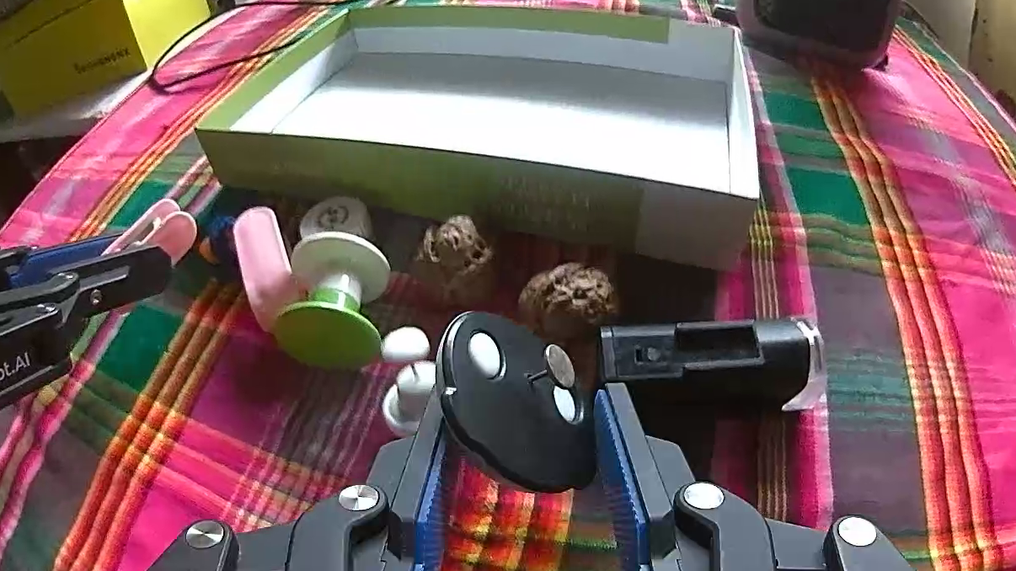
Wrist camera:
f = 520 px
1. In the real world, how wide is the walnut near x=454, y=260?
[a] 2.4 cm
[b] 4.6 cm
a
2. Please compute the straight-line distance between the yellow box near x=104, y=43 and the walnut near x=454, y=260.
[a] 94.7 cm
[b] 48.9 cm
[c] 183.6 cm
b
3. Okay, the yellow box versus the walnut near x=454, y=260: which one's closer to the camera?
[a] the yellow box
[b] the walnut
b
